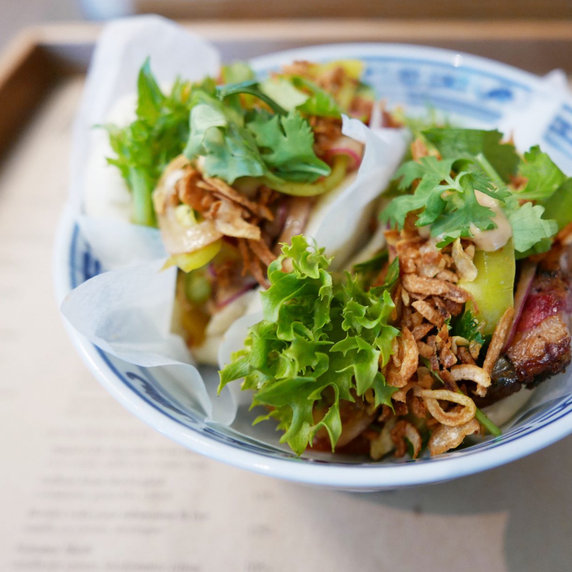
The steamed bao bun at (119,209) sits 203mm from the camera.
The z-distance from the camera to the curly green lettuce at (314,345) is 156mm.
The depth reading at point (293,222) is 194mm.
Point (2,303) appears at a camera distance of 257mm.
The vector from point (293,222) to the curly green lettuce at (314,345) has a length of 53mm.
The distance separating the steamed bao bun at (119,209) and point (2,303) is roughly 96mm.
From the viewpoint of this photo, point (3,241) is 280mm away.
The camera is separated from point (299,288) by 160mm.
